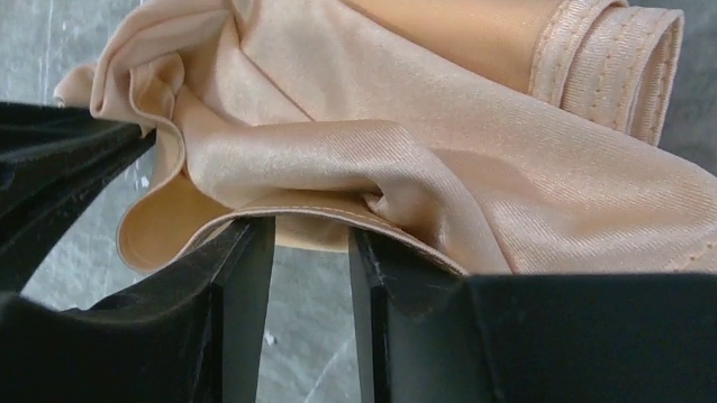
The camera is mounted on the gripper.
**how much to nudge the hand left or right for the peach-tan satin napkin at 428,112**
Maybe 3.0 cm right.

